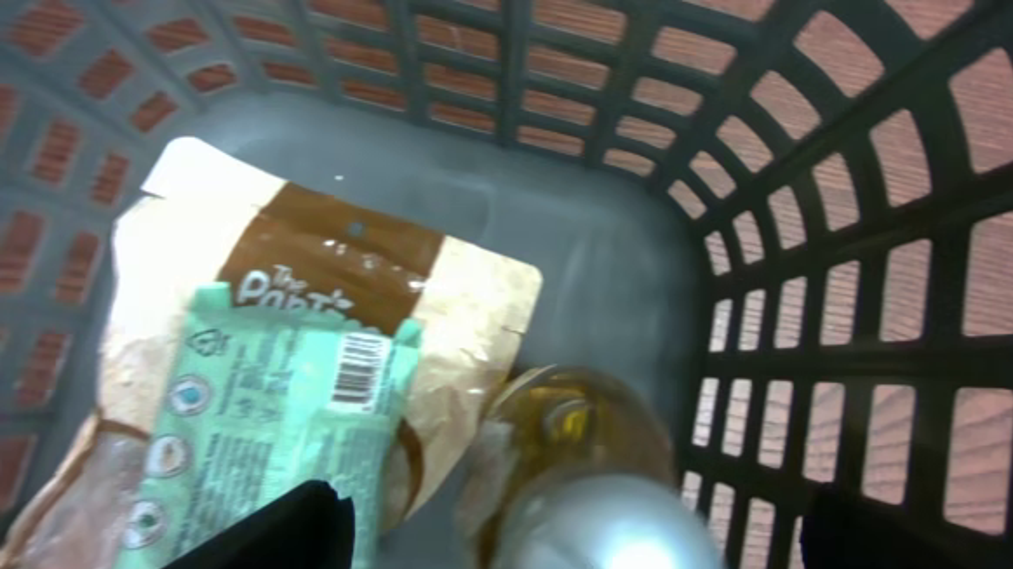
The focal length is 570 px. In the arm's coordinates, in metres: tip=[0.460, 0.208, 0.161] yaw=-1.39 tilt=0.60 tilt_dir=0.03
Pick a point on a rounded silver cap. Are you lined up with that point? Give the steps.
Rounded silver cap: pixel (610, 559)
Going straight down, the gripper lands at: (552, 514)
Error right in the image ≈ 0.004 m
Error up in the image ≈ 0.000 m
Image right, in the arm's axes = (cos(yaw), sin(yaw)) = (cos(-1.39), sin(-1.39)) = (0.180, -0.984)
Image up, in the arm's axes = (-sin(yaw), cos(yaw)) = (0.984, 0.180)
Move = error right × image right + error up × image up = 0.004 × (0.180, -0.984) + 0.000 × (0.984, 0.180) = (0.001, -0.004) m
Target = tip + move = (0.460, 0.208) + (0.001, -0.004) = (0.461, 0.204) m
Length of the move = √(0.001² + (-0.004)²) = 0.004 m
Lined up (within 0.02 m)? 0.004 < 0.02, so yes
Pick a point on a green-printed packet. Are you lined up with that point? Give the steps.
Green-printed packet: pixel (281, 411)
Going straight down, the gripper lands at: (552, 514)
Error right in the image ≈ -0.080 m
Error up in the image ≈ 0.013 m
Image right, in the arm's axes = (cos(yaw), sin(yaw)) = (cos(-1.39), sin(-1.39)) = (0.180, -0.984)
Image up, in the arm's axes = (-sin(yaw), cos(yaw)) = (0.984, 0.180)
Move = error right × image right + error up × image up = -0.080 × (0.180, -0.984) + 0.013 × (0.984, 0.180) = (-0.002, 0.081) m
Target = tip + move = (0.460, 0.208) + (-0.002, 0.081) = (0.458, 0.289) m
Length of the move = √((-0.002)² + 0.081²) = 0.081 m
Lined up (within 0.02 m)? 0.081 ≥ 0.02, so no
